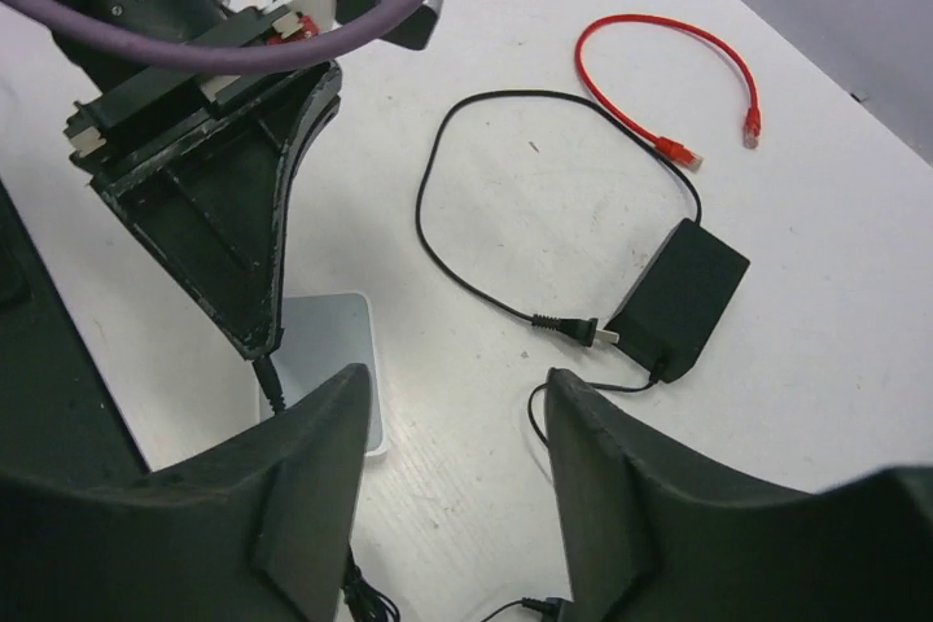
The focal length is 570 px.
Operator: Locate the plug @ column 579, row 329 in 3D relative to the camera. Output x, y, z in metres, where the axes are x right, y down, z forward.
Robot: (0.073, 0.013, 0.365)
